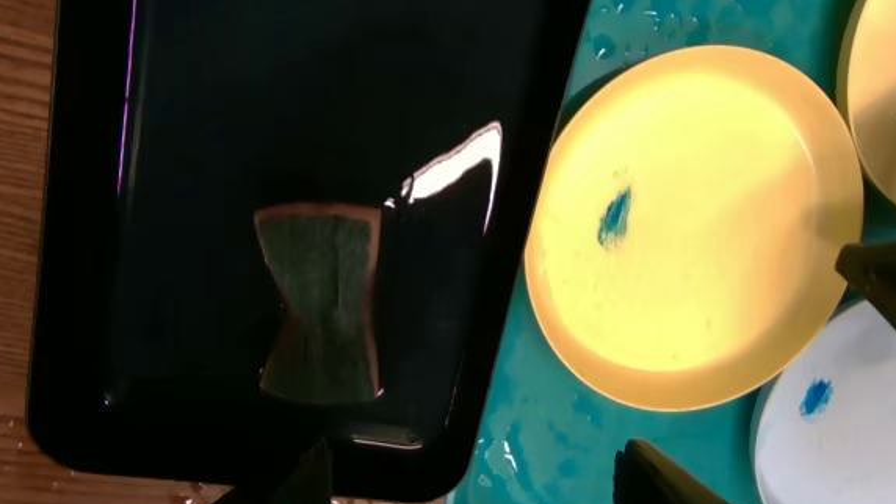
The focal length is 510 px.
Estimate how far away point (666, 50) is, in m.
0.26
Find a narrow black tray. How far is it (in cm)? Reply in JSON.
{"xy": [209, 124], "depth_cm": 22.6}
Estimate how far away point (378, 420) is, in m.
0.27
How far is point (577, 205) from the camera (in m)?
0.26
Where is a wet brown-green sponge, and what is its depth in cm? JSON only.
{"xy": [320, 304], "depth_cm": 22.9}
